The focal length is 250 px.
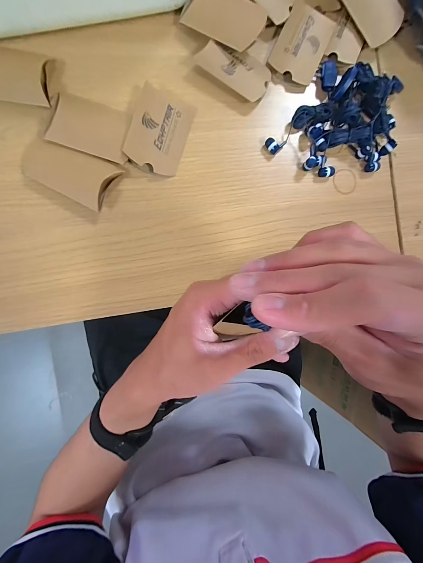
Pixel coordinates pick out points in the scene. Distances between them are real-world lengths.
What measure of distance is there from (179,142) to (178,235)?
0.341 ft

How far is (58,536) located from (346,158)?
53.1 centimetres

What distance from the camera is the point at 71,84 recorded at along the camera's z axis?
11.28 inches

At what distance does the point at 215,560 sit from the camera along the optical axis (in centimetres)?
21.1

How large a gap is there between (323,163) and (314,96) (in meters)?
0.091

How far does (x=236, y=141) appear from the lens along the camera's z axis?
0.309m

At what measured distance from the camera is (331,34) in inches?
12.60

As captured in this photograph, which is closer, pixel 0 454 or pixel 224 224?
pixel 224 224

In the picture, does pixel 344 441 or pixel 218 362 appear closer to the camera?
pixel 218 362

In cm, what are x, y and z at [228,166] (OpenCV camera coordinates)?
(2.1, -13.5, 30.6)

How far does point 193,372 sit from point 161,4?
37.8 cm

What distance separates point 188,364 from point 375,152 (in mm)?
351

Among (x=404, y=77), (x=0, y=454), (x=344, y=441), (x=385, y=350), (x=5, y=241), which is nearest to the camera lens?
(x=385, y=350)

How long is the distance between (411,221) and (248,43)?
0.961 ft

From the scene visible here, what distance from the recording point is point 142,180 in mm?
293

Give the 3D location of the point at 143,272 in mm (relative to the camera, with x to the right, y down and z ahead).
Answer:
(-76, -10, 287)

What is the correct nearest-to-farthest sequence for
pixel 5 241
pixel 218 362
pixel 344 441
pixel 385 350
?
1. pixel 385 350
2. pixel 218 362
3. pixel 5 241
4. pixel 344 441

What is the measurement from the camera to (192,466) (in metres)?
0.319

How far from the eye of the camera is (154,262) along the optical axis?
28.9cm

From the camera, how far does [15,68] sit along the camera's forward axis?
0.925 ft

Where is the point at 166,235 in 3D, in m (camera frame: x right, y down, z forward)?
(-0.051, -0.052, 0.294)

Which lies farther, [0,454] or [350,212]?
[0,454]

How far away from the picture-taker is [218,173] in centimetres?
30.4
